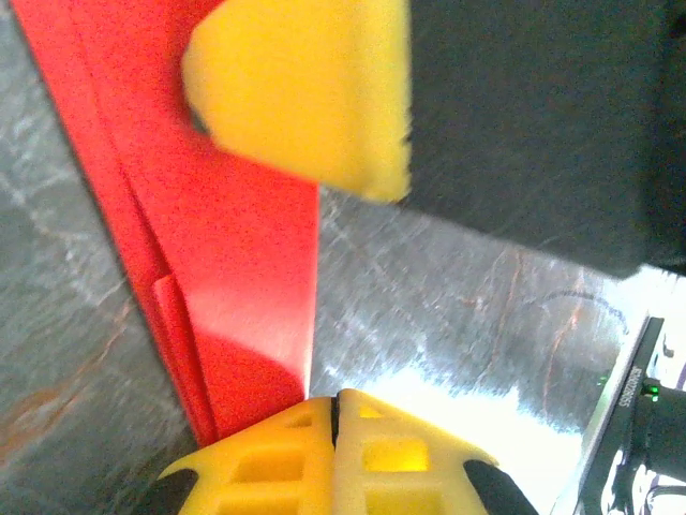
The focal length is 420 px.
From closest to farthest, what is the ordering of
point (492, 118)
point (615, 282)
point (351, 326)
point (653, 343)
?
point (492, 118) < point (351, 326) < point (615, 282) < point (653, 343)

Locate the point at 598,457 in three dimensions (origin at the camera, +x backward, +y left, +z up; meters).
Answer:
(-0.266, -0.166, -0.127)

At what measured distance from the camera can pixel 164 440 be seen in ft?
0.236

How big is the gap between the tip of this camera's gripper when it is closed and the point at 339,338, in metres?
0.017

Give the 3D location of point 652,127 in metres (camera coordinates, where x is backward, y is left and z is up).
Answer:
(-0.050, -0.038, 0.016)

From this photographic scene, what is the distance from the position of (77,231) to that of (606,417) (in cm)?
32.8

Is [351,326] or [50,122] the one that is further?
[351,326]

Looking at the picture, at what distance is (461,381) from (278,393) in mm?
79

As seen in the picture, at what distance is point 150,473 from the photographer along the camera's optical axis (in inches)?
2.78

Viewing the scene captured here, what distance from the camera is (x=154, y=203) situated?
0.067 meters

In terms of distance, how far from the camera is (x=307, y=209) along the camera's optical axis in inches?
3.47

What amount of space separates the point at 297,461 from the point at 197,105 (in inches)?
2.37

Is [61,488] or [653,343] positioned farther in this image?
[653,343]

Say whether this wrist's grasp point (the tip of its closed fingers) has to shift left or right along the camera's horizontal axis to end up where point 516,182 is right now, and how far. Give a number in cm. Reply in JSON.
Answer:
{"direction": "right", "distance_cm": 2.0}

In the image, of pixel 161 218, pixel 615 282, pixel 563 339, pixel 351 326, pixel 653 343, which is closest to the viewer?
pixel 161 218

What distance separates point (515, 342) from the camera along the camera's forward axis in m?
0.170

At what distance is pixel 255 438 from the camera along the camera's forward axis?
7.3 cm

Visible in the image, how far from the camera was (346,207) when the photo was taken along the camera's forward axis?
100 mm

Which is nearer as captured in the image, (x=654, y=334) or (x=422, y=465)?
(x=422, y=465)

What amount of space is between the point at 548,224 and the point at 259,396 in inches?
2.37

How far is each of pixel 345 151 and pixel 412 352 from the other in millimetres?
84

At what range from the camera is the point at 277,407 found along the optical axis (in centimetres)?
8.6

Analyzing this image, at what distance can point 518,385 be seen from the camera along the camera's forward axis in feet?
0.574

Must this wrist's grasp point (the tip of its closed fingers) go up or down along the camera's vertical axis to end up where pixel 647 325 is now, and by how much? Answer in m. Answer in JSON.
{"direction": "down", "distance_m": 0.023}

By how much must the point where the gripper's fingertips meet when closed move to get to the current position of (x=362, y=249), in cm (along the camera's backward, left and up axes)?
(-1.1, -0.5, 3.7)

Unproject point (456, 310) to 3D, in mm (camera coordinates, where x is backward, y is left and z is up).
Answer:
(-137, -38, -17)
